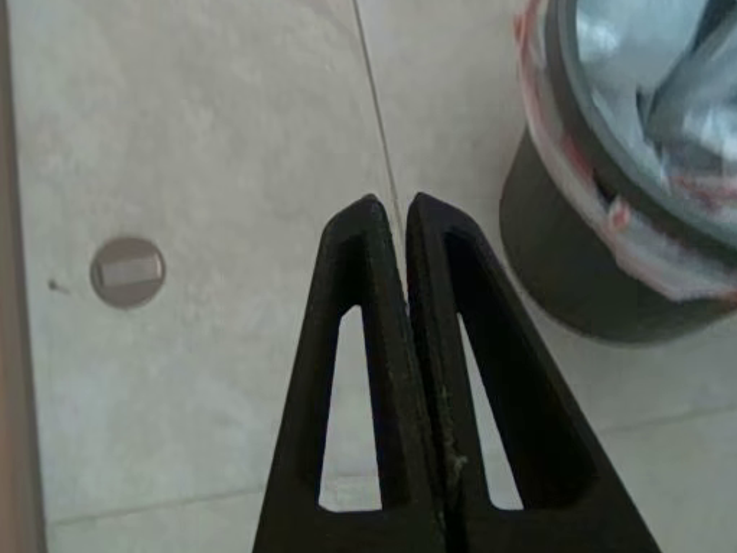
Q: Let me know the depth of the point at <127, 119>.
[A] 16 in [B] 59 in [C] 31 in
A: C
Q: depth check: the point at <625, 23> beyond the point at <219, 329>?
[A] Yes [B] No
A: B
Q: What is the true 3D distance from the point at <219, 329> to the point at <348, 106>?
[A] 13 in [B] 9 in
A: B
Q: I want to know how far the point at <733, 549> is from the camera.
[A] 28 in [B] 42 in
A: A
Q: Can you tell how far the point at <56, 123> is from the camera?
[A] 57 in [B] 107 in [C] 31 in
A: C
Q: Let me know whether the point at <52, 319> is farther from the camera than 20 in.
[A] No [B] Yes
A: B
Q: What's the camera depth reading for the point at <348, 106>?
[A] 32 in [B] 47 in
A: A
